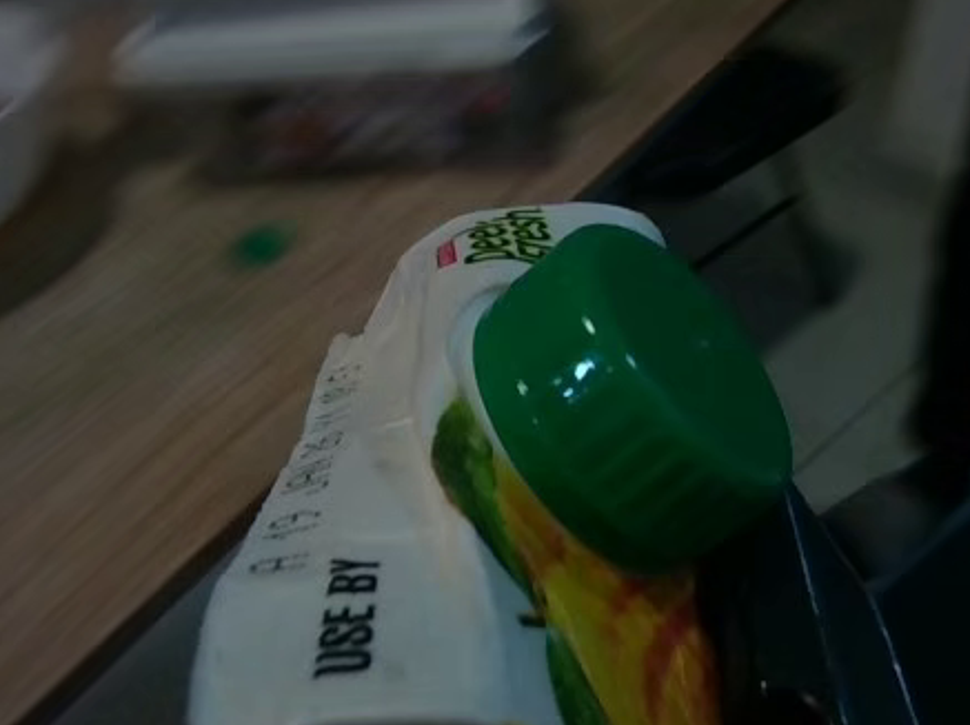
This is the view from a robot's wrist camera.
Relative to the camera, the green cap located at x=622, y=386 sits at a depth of 6.1 centimetres.
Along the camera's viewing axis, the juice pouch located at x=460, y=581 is 6.0 centimetres out.
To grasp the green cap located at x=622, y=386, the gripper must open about 2.4 centimetres.
